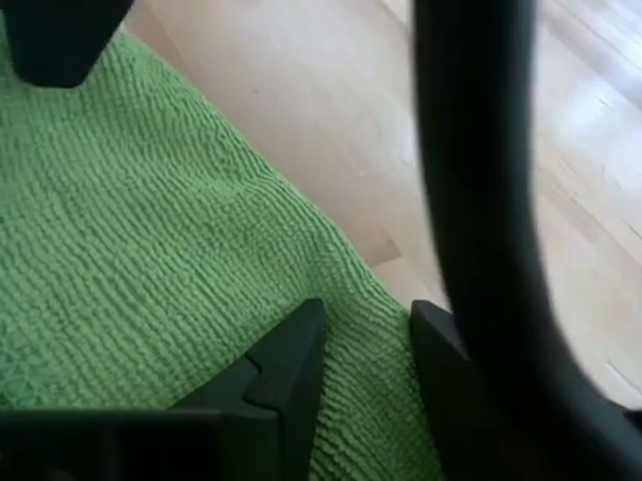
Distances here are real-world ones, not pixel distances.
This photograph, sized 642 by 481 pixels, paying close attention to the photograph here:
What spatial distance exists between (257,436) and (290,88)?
123 mm

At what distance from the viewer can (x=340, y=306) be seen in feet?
0.336

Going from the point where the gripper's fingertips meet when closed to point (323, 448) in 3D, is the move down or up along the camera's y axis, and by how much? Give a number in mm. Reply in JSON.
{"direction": "down", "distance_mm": 22}

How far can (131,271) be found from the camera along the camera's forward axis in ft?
0.328

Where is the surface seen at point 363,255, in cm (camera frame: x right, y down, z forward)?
(1.1, 0.4, 11.4)

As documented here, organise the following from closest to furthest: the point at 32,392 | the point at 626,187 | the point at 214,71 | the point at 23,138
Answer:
the point at 32,392
the point at 23,138
the point at 214,71
the point at 626,187

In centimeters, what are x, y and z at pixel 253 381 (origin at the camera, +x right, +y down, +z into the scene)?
(-1.0, 2.1, 6.5)

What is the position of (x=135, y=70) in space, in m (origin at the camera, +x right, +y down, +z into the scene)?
(-0.053, -0.049, 0.125)

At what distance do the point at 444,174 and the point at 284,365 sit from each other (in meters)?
0.043

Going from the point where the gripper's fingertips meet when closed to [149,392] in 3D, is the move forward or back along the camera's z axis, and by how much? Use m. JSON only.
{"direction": "back", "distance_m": 0.021}

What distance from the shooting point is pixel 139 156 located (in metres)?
0.111

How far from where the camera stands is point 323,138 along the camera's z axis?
5.41 inches

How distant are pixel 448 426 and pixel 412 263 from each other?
46 millimetres

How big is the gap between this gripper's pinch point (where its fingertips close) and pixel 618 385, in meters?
0.071

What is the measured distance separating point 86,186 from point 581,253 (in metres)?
0.148

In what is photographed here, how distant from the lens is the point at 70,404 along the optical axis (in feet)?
0.276

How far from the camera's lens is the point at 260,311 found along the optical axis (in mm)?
99

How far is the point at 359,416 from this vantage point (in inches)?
3.53

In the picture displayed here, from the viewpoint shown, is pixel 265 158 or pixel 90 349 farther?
pixel 265 158

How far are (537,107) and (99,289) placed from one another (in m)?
0.182

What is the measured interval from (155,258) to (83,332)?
0.021m

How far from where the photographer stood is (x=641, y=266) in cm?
14.5

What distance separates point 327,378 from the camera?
94 millimetres

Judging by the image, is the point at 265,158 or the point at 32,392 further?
the point at 265,158

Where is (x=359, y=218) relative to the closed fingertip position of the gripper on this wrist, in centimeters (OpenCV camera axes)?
(-0.3, -2.5, 1.2)

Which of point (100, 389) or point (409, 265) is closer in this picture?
point (100, 389)

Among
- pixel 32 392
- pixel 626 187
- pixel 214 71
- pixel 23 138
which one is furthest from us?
pixel 626 187
